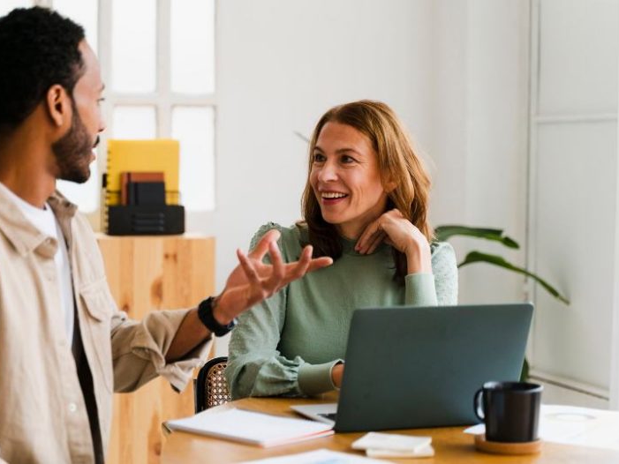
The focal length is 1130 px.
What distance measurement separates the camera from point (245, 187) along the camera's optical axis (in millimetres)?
4519

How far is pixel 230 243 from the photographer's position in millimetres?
4504

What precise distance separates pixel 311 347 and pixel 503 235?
2.23m

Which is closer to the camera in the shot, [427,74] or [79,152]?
[79,152]

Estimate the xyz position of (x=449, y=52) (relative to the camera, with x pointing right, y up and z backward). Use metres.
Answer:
(0.58, 0.75, -4.71)

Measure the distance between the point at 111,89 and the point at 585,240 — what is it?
6.21ft

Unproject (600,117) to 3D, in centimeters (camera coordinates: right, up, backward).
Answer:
(105, 41, -411)

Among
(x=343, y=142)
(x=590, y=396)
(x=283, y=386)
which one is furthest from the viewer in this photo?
(x=590, y=396)

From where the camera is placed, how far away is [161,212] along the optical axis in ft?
13.5

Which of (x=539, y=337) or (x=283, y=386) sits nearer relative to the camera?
(x=283, y=386)

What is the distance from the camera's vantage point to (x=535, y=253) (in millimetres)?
4560

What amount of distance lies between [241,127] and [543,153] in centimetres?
121

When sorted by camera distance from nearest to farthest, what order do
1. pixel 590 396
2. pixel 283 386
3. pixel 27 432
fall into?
pixel 27 432, pixel 283 386, pixel 590 396

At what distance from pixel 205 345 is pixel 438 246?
0.79 m

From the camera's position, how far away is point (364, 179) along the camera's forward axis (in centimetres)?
274

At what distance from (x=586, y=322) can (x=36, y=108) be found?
283 centimetres

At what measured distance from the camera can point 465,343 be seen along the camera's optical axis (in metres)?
1.98

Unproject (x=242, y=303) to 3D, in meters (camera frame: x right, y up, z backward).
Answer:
(-0.12, -0.13, -2.09)

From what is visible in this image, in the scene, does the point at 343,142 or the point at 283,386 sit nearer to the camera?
the point at 283,386

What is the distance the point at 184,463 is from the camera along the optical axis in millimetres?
1776

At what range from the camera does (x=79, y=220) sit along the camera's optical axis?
2.15m

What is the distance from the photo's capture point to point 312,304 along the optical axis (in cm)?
264

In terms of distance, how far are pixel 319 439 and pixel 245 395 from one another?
0.49 m
